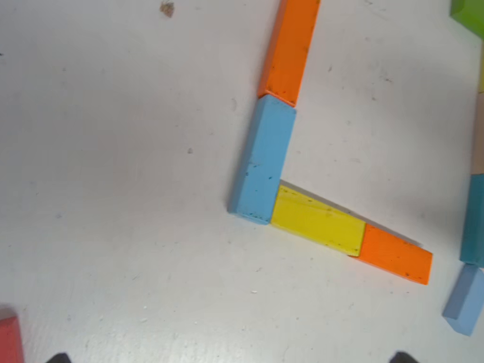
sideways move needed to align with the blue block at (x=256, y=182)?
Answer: 32 mm right
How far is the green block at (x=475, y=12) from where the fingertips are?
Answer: Roughly 434 mm
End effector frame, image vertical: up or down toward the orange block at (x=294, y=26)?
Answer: Up
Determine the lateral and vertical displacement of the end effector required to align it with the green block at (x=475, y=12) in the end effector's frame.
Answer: 281 mm right, then 84 mm up
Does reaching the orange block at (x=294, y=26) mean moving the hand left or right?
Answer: Right
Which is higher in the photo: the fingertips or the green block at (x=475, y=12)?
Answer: The green block at (x=475, y=12)
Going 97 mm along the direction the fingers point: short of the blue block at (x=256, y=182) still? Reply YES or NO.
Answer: YES
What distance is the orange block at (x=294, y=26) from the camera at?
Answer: Roughly 251 mm
